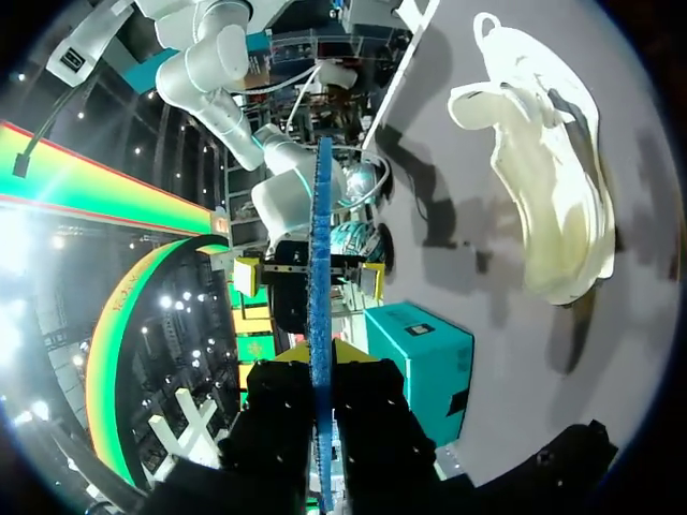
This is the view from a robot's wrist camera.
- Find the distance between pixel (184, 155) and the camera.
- 4966 millimetres
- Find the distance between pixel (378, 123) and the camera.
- 688 millimetres
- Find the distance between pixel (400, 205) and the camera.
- 648 millimetres
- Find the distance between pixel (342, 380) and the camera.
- 76 millimetres
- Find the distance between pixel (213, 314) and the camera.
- 5902 millimetres
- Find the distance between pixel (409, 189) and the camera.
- 565 millimetres
